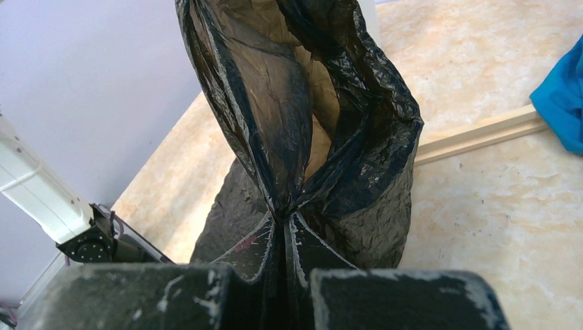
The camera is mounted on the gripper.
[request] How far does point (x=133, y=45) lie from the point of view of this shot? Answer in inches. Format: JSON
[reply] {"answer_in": 30.4}
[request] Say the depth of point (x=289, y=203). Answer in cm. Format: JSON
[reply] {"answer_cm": 12.3}
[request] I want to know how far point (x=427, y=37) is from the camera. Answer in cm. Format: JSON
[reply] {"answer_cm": 54.9}
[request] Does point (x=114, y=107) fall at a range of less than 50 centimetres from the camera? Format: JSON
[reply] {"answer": false}
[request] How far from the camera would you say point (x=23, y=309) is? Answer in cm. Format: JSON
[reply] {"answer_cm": 68.1}
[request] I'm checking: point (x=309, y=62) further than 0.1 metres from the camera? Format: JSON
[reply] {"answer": true}
